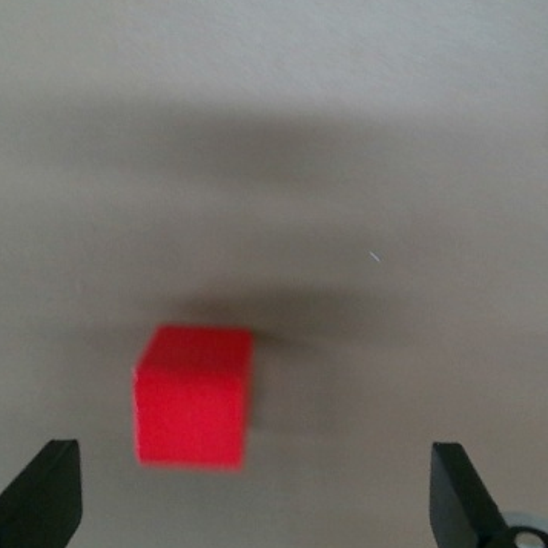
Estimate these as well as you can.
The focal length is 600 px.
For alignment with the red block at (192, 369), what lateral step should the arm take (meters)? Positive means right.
-0.036
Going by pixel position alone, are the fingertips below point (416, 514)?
no
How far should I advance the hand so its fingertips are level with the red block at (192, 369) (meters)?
0.106
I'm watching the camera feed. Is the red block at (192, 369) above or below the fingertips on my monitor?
above
